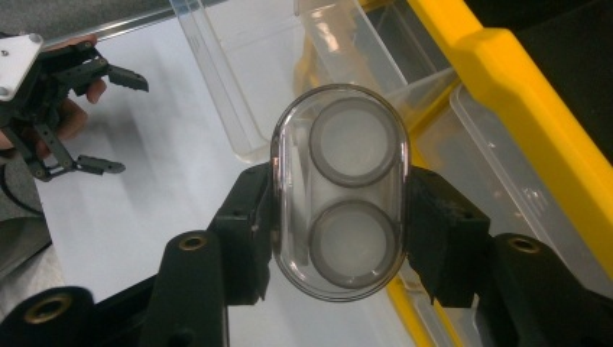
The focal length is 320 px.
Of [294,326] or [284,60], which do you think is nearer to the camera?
[294,326]

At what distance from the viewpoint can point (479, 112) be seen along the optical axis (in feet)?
0.43

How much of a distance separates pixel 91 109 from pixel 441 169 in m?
0.46

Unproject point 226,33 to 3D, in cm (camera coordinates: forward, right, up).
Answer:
(47.7, -12.1, 21.2)

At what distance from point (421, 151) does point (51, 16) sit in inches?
65.98

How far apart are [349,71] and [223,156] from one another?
0.24 metres

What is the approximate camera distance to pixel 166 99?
444 mm

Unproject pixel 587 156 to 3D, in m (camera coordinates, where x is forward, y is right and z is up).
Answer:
(0.105, 0.095, 0.005)

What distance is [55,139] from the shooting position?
0.987 feet

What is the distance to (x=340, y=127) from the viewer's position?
0.255 feet

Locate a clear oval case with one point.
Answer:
(340, 190)

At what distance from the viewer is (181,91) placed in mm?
448

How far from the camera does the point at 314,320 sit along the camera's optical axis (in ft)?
1.23

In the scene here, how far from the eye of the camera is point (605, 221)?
10.4 centimetres

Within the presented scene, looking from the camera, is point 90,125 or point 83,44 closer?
point 83,44

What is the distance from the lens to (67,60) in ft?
1.06

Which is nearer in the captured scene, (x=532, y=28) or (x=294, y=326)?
(x=532, y=28)

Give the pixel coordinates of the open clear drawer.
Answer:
[239,80]

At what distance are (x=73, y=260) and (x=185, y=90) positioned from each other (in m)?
0.26
